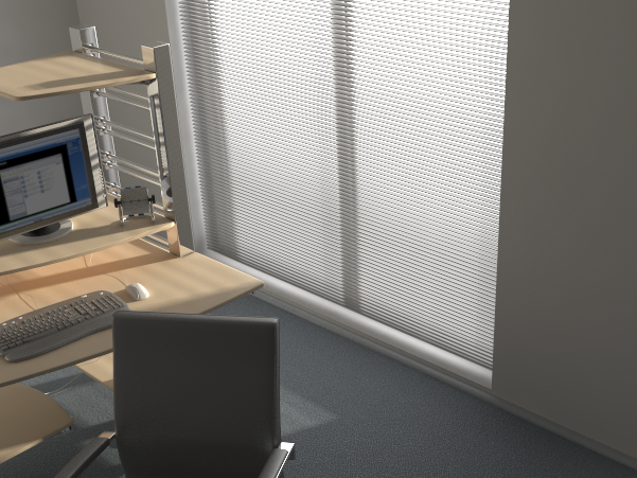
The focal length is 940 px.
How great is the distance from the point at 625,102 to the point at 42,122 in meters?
3.36

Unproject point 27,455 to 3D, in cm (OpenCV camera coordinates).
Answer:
(-118, 88, 385)

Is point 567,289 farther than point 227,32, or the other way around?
point 227,32

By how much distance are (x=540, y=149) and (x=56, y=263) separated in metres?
1.92

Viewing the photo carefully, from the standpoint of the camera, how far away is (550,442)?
373 cm

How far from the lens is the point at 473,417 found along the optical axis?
12.8 feet

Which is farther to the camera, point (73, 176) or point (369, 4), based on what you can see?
point (369, 4)

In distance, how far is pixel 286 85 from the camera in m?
4.36

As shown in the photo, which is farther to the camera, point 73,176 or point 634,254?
point 73,176

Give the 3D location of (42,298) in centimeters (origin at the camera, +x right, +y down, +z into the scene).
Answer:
(-101, 22, 351)

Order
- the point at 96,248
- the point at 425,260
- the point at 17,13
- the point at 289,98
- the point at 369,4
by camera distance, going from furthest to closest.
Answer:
the point at 17,13
the point at 289,98
the point at 425,260
the point at 369,4
the point at 96,248

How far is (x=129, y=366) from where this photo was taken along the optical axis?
273 cm

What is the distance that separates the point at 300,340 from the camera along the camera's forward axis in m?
4.54

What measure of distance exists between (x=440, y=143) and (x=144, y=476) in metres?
1.81

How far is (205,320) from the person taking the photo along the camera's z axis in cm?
268

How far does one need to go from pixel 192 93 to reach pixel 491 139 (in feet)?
6.12

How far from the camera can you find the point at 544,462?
362 centimetres

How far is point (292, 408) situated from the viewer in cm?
404

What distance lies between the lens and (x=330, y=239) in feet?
14.8

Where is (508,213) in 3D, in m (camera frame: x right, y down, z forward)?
(0.73, -0.10, 3.61)

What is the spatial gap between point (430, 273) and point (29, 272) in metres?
1.67

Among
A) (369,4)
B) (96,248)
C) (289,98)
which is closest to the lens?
(96,248)

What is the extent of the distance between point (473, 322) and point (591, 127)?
3.70ft
